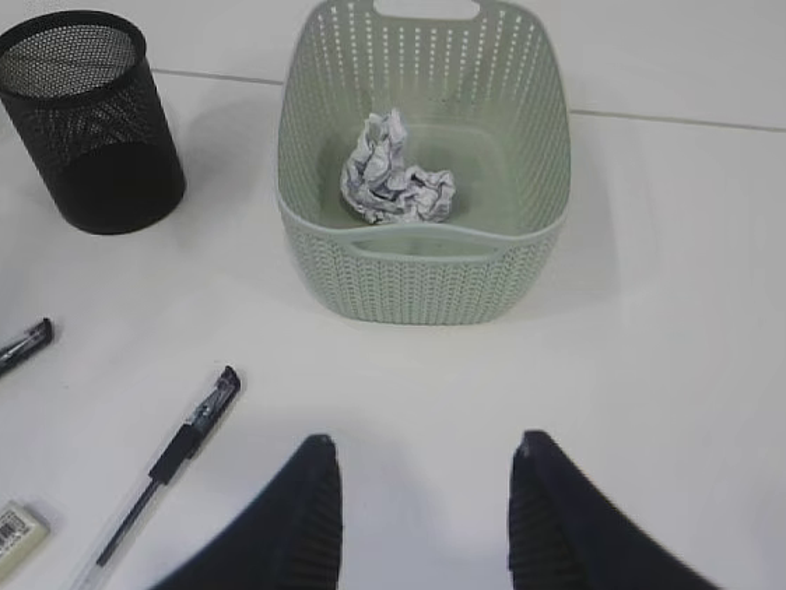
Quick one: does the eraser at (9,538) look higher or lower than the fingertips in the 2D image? lower
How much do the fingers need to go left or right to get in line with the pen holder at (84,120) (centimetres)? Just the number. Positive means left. 17.2
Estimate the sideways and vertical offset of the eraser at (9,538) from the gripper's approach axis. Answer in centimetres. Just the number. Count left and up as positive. [18.2, -14.8]
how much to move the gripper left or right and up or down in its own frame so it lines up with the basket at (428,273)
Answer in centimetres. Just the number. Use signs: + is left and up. [-0.7, -5.1]
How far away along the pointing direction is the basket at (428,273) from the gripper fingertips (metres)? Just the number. 0.215
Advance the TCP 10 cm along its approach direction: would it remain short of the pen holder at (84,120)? yes
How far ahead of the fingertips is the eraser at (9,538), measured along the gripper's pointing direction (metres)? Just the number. 0.144
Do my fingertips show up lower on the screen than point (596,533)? no
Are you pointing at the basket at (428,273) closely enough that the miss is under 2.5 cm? no
